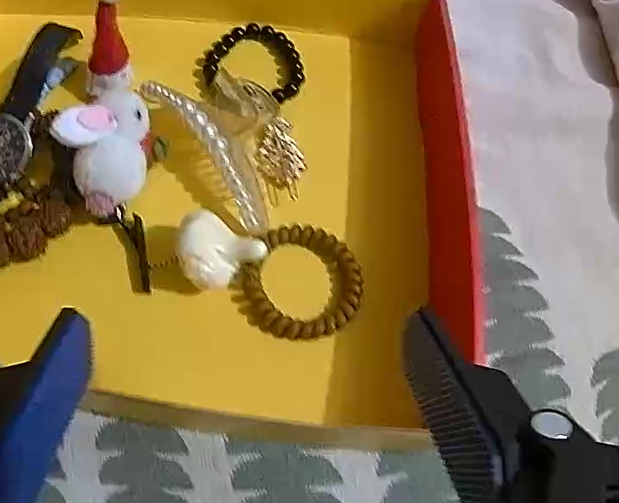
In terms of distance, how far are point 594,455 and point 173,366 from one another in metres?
0.19

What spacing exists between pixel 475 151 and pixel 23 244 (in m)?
0.25

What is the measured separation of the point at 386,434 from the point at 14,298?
18.2 centimetres

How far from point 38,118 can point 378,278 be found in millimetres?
195

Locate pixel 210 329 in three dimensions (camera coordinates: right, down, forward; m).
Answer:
(-0.044, 0.036, 0.239)

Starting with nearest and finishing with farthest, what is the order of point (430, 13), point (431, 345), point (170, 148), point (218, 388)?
point (431, 345) → point (218, 388) → point (170, 148) → point (430, 13)

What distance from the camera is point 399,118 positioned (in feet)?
1.00

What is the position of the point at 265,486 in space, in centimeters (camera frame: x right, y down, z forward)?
(-1.7, 10.4, 22.2)

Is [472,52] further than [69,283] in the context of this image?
Yes

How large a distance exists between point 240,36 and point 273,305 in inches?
6.78

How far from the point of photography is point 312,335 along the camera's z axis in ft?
0.79

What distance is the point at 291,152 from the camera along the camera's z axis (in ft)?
0.91

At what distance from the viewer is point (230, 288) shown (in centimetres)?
24.8

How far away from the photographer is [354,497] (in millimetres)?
224

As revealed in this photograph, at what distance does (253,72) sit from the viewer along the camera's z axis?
30.7 cm

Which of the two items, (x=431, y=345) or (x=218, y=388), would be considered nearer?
(x=431, y=345)

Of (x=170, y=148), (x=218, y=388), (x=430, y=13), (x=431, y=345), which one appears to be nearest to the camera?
(x=431, y=345)

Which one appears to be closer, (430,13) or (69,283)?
(69,283)

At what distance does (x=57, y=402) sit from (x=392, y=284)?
0.619 ft

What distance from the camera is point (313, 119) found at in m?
0.30

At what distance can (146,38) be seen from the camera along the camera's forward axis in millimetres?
312

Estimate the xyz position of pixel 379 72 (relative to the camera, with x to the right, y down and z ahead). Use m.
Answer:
(0.045, -0.109, 0.320)

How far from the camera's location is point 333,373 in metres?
0.24
